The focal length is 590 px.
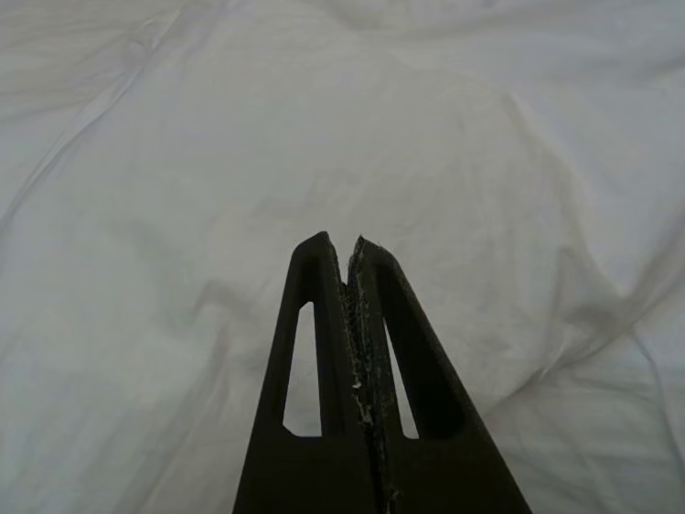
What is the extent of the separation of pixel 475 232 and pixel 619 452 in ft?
0.576

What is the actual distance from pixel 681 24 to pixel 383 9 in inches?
8.43

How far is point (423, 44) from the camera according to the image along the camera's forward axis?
424mm

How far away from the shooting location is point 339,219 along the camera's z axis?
27.7cm

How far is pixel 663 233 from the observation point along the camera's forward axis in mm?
313

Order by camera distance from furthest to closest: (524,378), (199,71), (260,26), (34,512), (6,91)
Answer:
(6,91), (260,26), (199,71), (524,378), (34,512)

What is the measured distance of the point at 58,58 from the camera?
1.908ft

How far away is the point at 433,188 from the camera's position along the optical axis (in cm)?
28.8

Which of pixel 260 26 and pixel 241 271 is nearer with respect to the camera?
pixel 241 271

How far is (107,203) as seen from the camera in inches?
10.74

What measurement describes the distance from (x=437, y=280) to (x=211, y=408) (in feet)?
0.381

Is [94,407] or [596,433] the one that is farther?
[596,433]

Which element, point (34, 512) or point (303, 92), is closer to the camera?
point (34, 512)

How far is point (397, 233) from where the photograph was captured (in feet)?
0.916

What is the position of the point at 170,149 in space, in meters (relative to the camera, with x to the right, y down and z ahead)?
(-0.085, -0.053, 0.289)

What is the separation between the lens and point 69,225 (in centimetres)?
26.8

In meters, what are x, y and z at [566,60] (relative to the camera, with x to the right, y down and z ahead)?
(0.143, -0.125, 0.395)

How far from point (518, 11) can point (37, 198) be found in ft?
1.110

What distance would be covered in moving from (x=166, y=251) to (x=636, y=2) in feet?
1.106

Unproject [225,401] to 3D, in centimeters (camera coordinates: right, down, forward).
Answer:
(-5.2, 6.4, 25.4)

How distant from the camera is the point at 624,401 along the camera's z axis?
34.4 centimetres

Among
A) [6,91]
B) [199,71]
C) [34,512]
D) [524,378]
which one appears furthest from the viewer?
[6,91]

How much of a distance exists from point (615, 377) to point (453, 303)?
133 mm
